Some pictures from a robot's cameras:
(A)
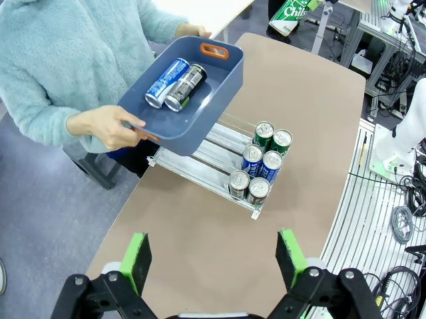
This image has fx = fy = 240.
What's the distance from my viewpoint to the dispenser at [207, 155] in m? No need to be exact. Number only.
0.75
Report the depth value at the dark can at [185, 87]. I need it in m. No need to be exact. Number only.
0.53
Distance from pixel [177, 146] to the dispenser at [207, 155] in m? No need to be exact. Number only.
0.28
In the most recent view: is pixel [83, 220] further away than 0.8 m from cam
yes
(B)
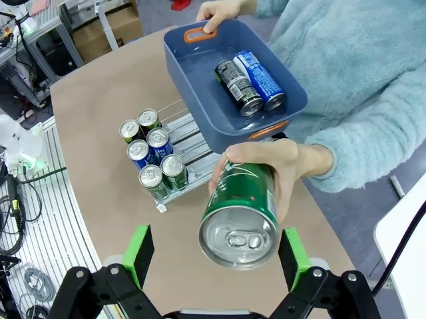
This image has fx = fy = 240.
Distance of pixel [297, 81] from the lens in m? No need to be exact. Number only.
0.41
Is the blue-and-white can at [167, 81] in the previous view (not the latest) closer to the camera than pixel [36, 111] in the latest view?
yes
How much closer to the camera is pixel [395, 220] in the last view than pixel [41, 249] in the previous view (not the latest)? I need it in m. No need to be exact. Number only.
0.89
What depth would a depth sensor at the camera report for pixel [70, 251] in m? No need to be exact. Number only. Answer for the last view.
0.69
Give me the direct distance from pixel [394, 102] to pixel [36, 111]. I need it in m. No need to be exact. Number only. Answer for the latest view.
2.44
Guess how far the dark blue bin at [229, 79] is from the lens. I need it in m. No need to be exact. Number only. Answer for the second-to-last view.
0.49
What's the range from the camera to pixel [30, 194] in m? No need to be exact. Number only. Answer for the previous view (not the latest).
1.70
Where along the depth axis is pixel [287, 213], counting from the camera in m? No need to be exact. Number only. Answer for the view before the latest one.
0.67
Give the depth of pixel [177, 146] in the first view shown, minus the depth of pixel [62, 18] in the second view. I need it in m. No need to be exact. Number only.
-0.84
